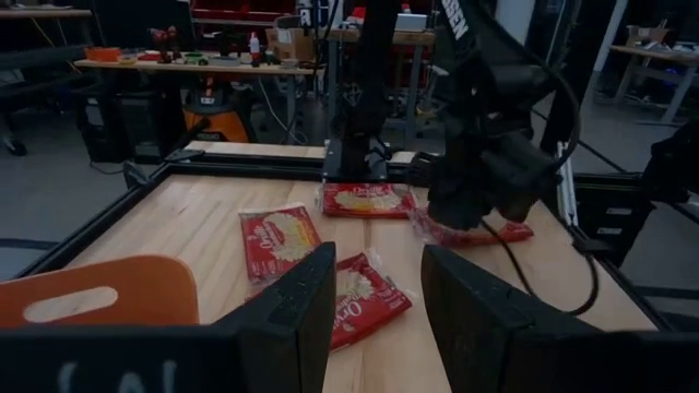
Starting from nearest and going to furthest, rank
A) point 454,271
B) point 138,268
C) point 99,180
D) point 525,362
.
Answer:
point 525,362, point 454,271, point 138,268, point 99,180

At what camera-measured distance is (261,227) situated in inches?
20.44

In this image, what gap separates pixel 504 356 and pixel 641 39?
232.30 inches

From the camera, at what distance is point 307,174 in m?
0.698

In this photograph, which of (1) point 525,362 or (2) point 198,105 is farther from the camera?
(2) point 198,105

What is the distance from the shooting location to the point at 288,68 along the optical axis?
2811 mm

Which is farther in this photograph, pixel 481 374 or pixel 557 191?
pixel 557 191

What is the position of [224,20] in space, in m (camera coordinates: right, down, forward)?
(-1.333, -1.879, 3.670)

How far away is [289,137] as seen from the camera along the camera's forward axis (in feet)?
10.468

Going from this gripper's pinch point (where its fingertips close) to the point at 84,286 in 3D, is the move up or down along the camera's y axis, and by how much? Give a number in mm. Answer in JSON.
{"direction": "down", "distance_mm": 49}

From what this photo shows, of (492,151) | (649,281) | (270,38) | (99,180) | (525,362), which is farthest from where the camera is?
(270,38)

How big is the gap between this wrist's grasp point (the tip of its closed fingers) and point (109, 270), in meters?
0.269

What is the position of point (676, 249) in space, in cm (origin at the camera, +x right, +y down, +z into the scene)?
(194.1, 29.7, 209.1)

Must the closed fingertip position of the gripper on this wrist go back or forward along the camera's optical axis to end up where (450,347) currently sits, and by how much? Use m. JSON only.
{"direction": "back", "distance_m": 0.026}

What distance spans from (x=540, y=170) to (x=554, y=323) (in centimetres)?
34.2

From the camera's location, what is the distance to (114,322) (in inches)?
11.67

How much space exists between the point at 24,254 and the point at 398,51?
2.735 metres

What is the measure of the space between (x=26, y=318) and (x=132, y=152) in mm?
3089

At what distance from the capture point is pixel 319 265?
0.087 m

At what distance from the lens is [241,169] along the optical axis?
27.46 inches

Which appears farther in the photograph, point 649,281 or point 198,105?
point 198,105

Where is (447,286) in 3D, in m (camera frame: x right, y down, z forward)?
(0.023, 0.021, 0.084)

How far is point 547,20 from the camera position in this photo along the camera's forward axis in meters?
4.606

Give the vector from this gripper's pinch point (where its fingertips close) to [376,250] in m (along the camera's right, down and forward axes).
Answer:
(0.025, 0.054, 0.403)

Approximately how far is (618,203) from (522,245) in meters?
0.292

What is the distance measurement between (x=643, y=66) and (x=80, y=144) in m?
6.309

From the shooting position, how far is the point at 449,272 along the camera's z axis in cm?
8.3
